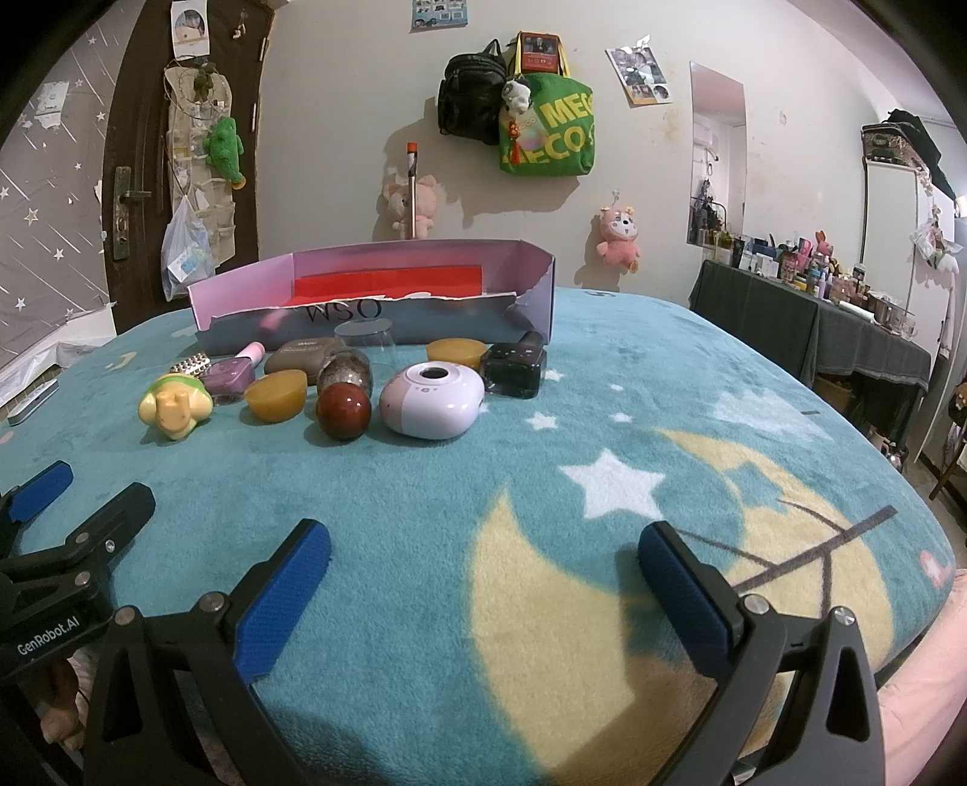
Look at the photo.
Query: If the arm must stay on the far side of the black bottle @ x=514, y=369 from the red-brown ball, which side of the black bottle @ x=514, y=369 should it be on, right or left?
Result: right
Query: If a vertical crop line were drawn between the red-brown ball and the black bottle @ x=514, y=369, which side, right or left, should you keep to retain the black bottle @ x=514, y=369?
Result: right
